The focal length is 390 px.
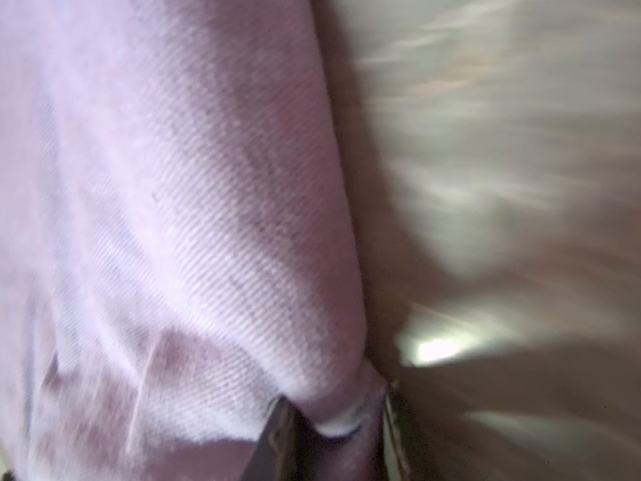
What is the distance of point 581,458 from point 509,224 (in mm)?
42

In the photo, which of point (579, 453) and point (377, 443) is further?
point (377, 443)

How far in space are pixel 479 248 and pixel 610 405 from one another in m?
0.032

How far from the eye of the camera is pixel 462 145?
7.3cm

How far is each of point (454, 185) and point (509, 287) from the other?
2.1 centimetres

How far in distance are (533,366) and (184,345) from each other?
90 mm

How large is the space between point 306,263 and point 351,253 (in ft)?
0.039

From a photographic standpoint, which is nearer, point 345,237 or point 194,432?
point 345,237

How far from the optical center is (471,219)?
0.076 metres

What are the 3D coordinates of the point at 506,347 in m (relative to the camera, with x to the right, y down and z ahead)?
(0.037, 0.019, 0.078)

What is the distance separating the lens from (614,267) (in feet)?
0.205

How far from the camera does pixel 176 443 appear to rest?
0.122 metres

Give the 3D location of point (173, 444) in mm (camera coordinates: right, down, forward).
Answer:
(-43, 55, 123)

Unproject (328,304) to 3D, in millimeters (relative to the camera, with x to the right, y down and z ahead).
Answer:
(2, 13, 90)

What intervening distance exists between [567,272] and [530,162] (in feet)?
0.062

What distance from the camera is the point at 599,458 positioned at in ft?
0.234

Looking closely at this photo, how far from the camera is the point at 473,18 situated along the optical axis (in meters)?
0.066

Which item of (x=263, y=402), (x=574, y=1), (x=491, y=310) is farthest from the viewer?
(x=263, y=402)

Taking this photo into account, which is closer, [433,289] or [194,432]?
[433,289]

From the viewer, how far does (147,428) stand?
5.00 inches

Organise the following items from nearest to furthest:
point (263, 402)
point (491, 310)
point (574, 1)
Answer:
point (574, 1) < point (491, 310) < point (263, 402)

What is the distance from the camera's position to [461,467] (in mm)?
91

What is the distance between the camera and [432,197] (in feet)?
0.263
